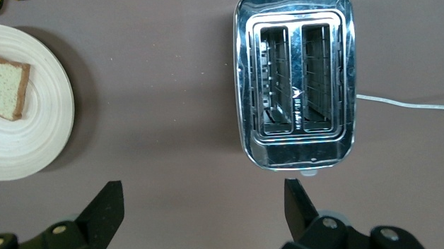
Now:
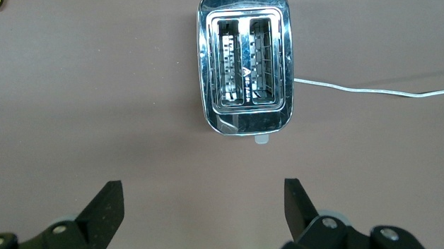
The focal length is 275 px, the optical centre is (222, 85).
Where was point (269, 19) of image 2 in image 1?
[326, 25]
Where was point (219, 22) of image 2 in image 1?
[262, 30]
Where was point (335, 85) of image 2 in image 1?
[390, 100]
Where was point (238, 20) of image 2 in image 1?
[287, 26]
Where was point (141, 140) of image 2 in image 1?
[159, 162]
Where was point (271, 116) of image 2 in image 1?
[327, 148]
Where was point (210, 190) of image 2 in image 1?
[239, 220]
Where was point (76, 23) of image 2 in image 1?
[84, 28]
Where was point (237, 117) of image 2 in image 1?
[284, 148]
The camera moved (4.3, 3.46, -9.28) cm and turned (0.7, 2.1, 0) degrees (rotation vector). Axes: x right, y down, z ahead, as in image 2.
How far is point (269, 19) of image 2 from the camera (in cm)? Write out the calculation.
Same point in image 1: (326, 25)
Lens distortion: small
Without the rotation = (326, 25) rotated by (-0.7, -2.1, 0) degrees = (314, 29)
Parallax in x = 314 − 269 = 45 px
Pixels from centre = 314 − 222 = 92 px
Depth = (focal length × move right − pixels from centre × move ahead) / parallax = (275 × 4.3 − 92 × (-9.28)) / 45 = (1182.5 − (-853.76)) / 45 = 2036.26 / 45 = 45.3 cm
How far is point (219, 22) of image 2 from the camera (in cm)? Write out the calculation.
Same point in image 1: (262, 30)
Lens distortion: small
Without the rotation = (262, 30) rotated by (-0.7, -2.1, 0) degrees = (252, 34)
Parallax in x = 252 − 219 = 33 px
Pixels from centre = 252 − 222 = 30 px
Depth = (focal length × move right − pixels from centre × move ahead) / parallax = (275 × 4.3 − 30 × (-9.28)) / 33 = (1182.5 − (-278.4)) / 33 = 1460.9 / 33 = 44.3 cm
